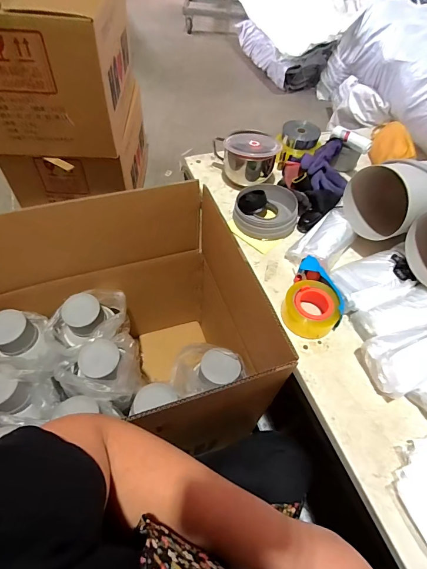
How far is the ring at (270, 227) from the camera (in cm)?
83.7
